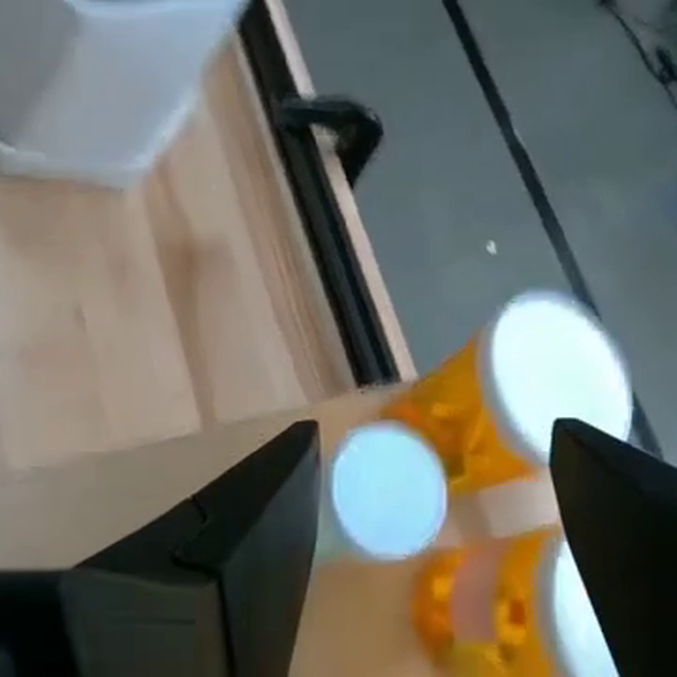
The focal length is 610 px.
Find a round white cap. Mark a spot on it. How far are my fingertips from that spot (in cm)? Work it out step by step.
Where the fingertips would meet: at (449, 444), depth ≈ 10.9 cm
Round white cap: at (386, 471), depth ≈ 12.4 cm
Forward = object depth − fingertip depth = 12.4 − 10.9 = 1.5 cm
Right of the fingertips ≈ -1.1 cm
Down from the fingertips ≈ 0.8 cm
Distance = √(forward² + right² + down²) = √(1.5² + (-1.1)² + 0.8²) = 2.0 cm
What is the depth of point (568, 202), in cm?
200.1
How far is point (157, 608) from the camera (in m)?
0.045
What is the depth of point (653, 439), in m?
1.740
